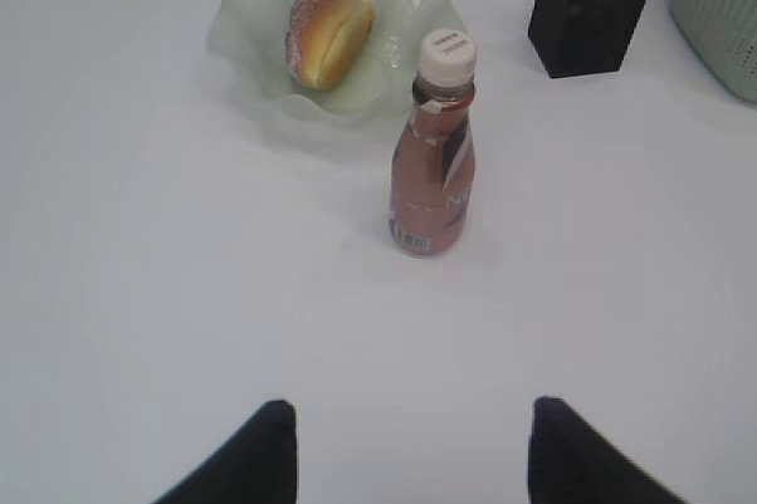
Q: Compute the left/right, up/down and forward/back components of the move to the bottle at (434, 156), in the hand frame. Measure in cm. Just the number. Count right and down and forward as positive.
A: [1.5, -0.9, 27.7]
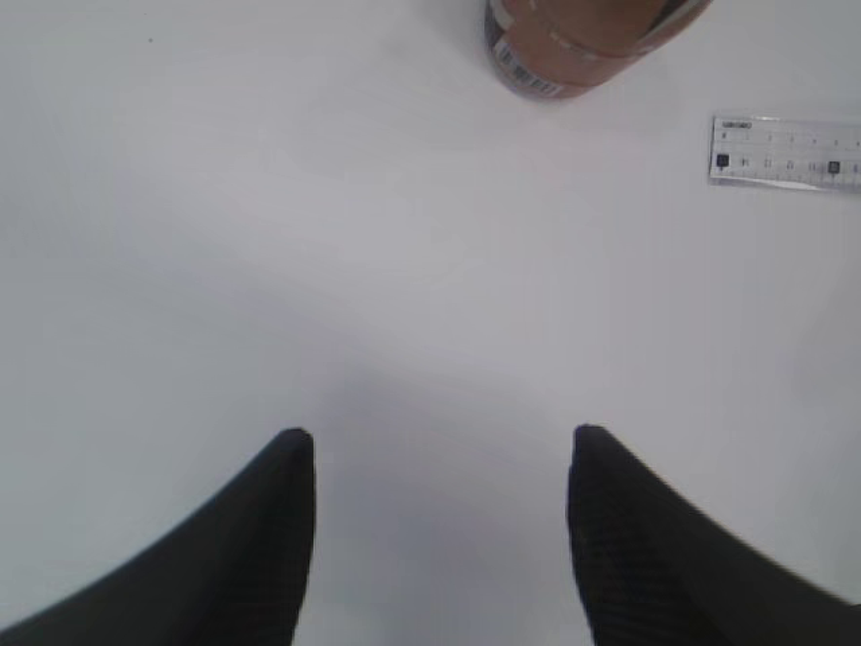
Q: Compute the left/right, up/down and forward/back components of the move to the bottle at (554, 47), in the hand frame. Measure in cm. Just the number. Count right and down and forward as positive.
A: [3.7, -7.2, 12.9]
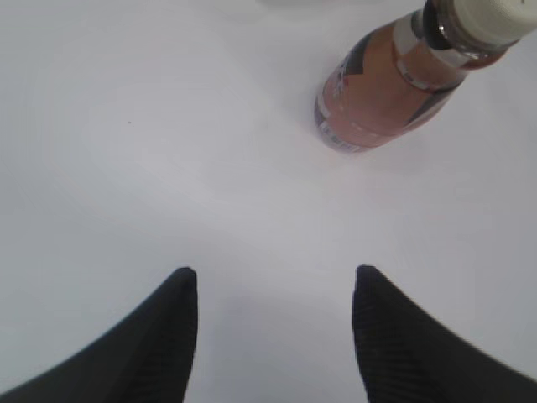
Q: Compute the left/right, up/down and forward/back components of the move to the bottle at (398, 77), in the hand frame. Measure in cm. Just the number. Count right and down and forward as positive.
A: [5.5, -5.2, 8.9]
